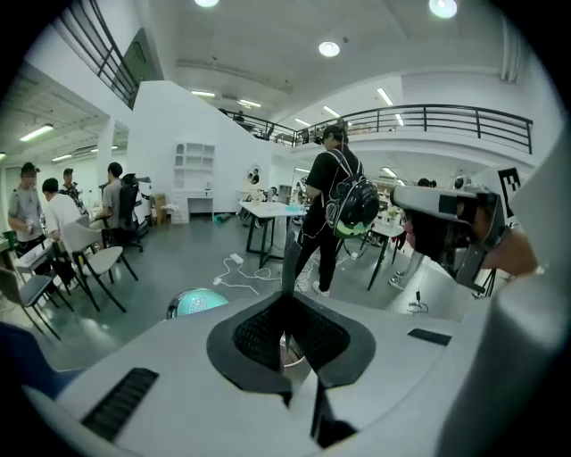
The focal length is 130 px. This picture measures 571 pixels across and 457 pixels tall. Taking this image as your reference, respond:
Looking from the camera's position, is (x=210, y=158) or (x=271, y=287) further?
(x=210, y=158)

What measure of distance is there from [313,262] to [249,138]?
13.460 feet

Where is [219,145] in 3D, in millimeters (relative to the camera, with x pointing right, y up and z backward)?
(-1863, 2341, -3280)

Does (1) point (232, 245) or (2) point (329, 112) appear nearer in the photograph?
(1) point (232, 245)

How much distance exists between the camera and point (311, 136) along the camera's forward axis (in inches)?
230.43

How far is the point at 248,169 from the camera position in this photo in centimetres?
410.0

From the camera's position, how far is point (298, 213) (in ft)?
5.452

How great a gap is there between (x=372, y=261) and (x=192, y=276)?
2983mm

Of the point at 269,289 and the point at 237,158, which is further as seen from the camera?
the point at 237,158

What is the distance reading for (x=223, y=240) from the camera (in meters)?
2.518

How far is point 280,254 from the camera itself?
228.4 cm

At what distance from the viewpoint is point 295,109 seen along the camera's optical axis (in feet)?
21.294

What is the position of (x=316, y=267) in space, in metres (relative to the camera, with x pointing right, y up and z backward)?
(0.483, -0.631, -2.052)

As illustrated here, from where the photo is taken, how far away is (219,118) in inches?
118.49

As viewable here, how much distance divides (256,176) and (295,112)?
5.817 m

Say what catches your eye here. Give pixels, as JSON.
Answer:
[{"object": "tea bag", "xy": [289, 264]}, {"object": "teal container", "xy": [198, 302]}, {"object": "kettle", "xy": [293, 359]}]

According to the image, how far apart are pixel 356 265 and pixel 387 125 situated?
4.299 metres

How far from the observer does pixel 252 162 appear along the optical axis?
4.121 m
